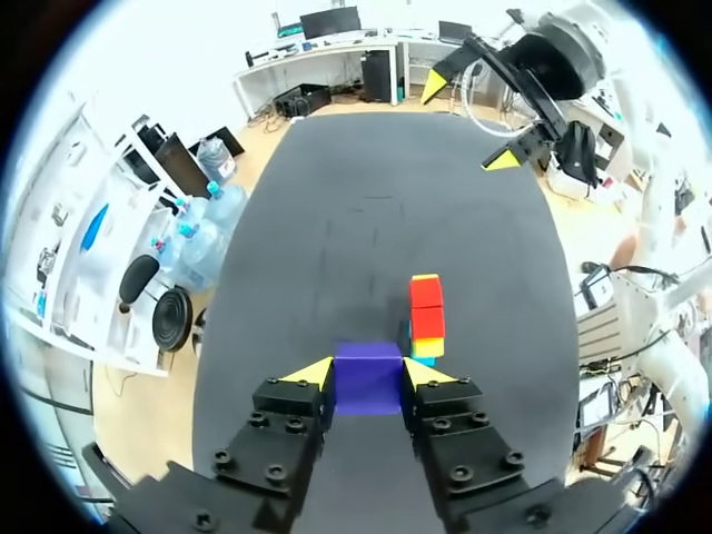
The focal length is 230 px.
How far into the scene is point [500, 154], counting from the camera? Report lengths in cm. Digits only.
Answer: 18.3
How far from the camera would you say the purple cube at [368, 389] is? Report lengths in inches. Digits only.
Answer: 3.9
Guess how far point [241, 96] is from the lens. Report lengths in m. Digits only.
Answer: 1.803
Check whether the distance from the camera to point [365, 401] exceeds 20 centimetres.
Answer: No
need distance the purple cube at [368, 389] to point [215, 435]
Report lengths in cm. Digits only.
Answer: 38.7
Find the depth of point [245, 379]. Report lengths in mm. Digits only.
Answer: 312
